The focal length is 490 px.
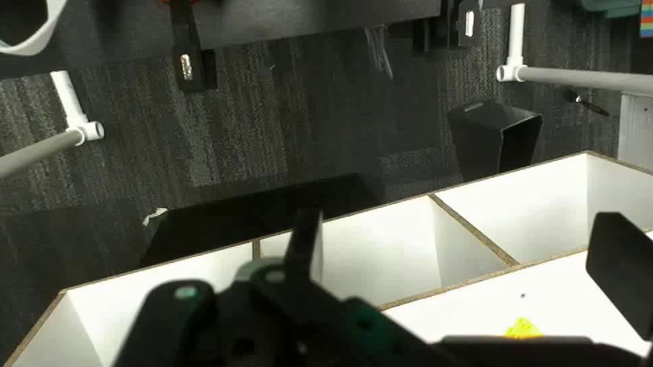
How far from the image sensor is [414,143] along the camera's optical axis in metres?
1.428

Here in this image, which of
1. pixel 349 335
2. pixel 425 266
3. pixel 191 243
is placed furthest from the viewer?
pixel 191 243

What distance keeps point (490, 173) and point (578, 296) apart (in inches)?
27.29

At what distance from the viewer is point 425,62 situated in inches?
53.77

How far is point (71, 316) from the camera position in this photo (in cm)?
79.6

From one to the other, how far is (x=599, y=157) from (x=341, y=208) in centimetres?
56.5

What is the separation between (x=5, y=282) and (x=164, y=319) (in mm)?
1558

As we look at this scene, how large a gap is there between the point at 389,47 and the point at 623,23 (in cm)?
70.9

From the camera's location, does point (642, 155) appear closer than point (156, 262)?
No

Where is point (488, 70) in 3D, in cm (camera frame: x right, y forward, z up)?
(46.3, 139.3, 32.3)

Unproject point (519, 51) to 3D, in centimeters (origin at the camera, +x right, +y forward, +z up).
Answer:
(53.9, 135.3, 36.9)

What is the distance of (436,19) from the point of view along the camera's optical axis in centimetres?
48.8

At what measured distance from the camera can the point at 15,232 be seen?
53.41 inches

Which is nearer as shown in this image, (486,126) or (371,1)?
(371,1)

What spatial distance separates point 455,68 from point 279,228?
0.690 metres

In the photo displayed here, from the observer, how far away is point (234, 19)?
0.454 metres

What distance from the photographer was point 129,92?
4.234 feet

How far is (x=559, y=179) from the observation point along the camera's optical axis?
0.918m

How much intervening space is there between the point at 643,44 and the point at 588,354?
5.503ft

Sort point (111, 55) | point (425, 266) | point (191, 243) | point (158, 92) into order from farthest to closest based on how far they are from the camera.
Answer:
1. point (158, 92)
2. point (191, 243)
3. point (425, 266)
4. point (111, 55)

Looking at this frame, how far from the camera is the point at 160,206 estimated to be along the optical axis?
4.523 feet

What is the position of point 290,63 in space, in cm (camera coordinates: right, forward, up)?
(-9.2, 132.0, 31.6)

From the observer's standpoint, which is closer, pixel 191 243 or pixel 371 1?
pixel 371 1
